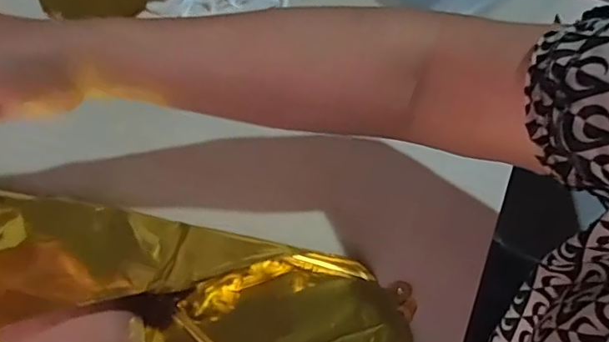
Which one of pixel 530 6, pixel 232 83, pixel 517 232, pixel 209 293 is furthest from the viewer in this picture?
pixel 517 232

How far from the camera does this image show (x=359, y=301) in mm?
372

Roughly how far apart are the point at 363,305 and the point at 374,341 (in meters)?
0.03

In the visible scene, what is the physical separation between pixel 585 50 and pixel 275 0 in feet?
1.12

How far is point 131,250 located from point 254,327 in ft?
0.35

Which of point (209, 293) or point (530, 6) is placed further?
point (530, 6)

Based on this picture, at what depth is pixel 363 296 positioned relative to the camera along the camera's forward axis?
374 mm

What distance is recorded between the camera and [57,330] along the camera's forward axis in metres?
0.32

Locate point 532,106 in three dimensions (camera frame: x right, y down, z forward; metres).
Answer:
(0.116, -0.032, 0.275)

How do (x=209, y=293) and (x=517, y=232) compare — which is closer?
(x=209, y=293)

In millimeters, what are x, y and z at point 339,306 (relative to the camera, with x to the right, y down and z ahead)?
(25, 96, 371)

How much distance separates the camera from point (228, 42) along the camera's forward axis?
33.2 centimetres

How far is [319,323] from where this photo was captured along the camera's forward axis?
14.38 inches

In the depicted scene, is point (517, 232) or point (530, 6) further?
point (517, 232)

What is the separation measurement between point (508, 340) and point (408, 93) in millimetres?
204

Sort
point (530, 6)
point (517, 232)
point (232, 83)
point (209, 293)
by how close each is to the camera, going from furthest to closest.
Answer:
point (517, 232) > point (530, 6) > point (209, 293) > point (232, 83)

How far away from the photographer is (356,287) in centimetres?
37.8

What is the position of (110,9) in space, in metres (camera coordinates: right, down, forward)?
(-0.196, -0.161, 0.566)

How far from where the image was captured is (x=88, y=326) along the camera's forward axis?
1.076ft

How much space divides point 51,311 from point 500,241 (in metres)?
0.53

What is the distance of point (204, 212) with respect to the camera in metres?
0.42

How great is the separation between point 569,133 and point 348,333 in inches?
7.52

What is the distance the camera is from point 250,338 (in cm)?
35.7
